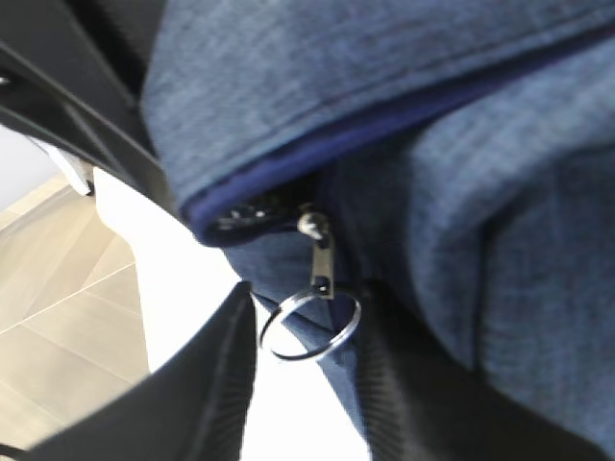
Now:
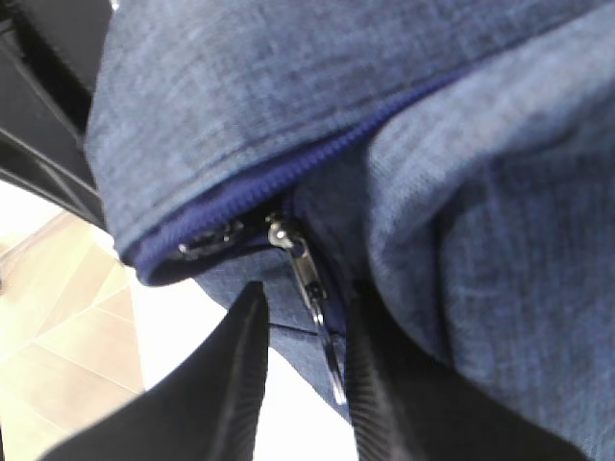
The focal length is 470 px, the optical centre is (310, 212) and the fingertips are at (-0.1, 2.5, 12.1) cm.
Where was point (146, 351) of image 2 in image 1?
[155, 327]
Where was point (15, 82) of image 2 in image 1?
[70, 38]
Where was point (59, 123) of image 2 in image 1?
[109, 81]
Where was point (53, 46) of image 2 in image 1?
[105, 7]
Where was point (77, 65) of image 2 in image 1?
[128, 27]
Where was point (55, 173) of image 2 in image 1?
[96, 133]
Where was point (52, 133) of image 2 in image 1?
[102, 91]
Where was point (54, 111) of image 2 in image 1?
[105, 70]
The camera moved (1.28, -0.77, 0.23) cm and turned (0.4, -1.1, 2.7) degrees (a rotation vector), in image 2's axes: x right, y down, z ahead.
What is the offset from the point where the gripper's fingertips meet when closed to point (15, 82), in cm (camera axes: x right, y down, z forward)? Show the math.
In image 1: (70, 38)
Lens distortion: small
With the camera's turn undone = (70, 38) rotated by (-0.4, 1.1, -2.7) degrees = (74, 55)
Disparity in x = 74 - 15 = 59 px
Pixels from centre = 74 - 310 = -236 px
Depth = (focal length * move right - pixels from centre * move ahead) / disparity = (470 * 1.28 - (-236) * 0.23) / 59 = (601.6 - (-54.28)) / 59 = 655.88 / 59 = 11.1 cm
Right of the camera = (x - centre x) * depth / focal length = (15 - 310) * 11.1 / 470 = -7.0 cm
Down from the camera = (y - centre y) * depth / focal length = (82 - 212) * 11.1 / 470 = -3.1 cm
Offset = (right, down, depth) - fingertips = (-7.0, -3.1, 11.1) - (-0.1, 2.5, 12.1) = (-6.9, -5.6, -1.0) cm
Between the fingers? no
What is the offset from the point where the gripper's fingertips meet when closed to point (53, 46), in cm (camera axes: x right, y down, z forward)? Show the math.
In image 1: (105, 7)
Lens distortion: small
With the camera's turn undone = (105, 7) rotated by (-0.4, 1.1, -2.7) degrees = (107, 22)
Disparity in x = 107 - 53 = 54 px
Pixels from centre = 107 - 310 = -203 px
Depth = (focal length * move right - pixels from centre * move ahead) / disparity = (470 * 1.28 - (-203) * 0.23) / 54 = (601.6 - (-46.69)) / 54 = 648.29 / 54 = 12.0 cm
Right of the camera = (x - centre x) * depth / focal length = (53 - 310) * 12.0 / 470 = -6.6 cm
Down from the camera = (y - centre y) * depth / focal length = (46 - 212) * 12.0 / 470 = -4.2 cm
Offset = (right, down, depth) - fingertips = (-6.6, -4.2, 12.0) - (-0.1, 2.5, 12.1) = (-6.5, -6.7, -0.1) cm
Between the fingers? no
